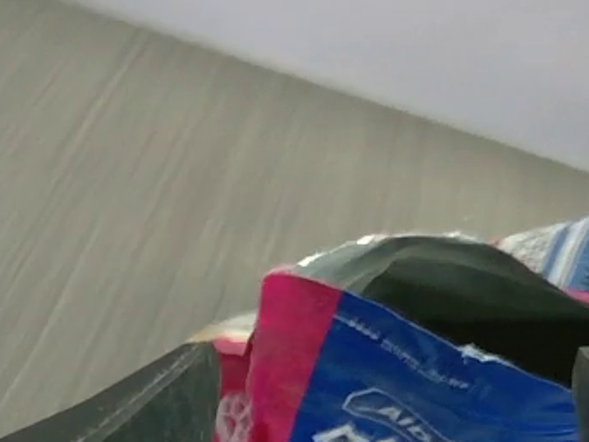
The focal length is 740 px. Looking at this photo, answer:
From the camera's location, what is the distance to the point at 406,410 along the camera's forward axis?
207 mm

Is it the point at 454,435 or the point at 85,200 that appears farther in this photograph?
the point at 85,200

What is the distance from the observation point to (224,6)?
2.580 ft

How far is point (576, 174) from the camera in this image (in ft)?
2.413

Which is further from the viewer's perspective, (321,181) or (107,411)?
(321,181)

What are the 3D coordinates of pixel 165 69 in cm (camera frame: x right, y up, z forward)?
(-11.7, 14.1, 73.2)

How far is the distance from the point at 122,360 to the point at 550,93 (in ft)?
1.635

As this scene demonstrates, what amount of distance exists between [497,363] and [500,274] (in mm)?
34

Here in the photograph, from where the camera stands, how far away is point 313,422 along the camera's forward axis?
21.8 centimetres

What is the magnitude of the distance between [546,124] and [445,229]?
0.675 ft

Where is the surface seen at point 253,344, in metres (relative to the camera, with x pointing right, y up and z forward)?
(-0.011, -0.035, 0.212)

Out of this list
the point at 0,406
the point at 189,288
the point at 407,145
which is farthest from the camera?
the point at 407,145

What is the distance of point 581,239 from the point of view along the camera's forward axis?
341mm

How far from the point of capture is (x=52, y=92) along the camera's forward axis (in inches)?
27.13

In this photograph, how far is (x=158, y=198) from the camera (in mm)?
629

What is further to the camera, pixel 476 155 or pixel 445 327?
pixel 476 155

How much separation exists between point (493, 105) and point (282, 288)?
2.073 feet

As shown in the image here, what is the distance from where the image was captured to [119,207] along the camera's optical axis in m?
0.617

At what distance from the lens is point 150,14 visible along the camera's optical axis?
817 mm

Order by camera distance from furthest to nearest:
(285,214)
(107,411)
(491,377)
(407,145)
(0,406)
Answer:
(407,145) → (285,214) → (0,406) → (491,377) → (107,411)

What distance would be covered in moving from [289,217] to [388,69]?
23.8 centimetres

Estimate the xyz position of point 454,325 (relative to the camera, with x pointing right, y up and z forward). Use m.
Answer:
(0.046, -0.030, 0.206)

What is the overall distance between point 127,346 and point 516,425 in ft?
1.252
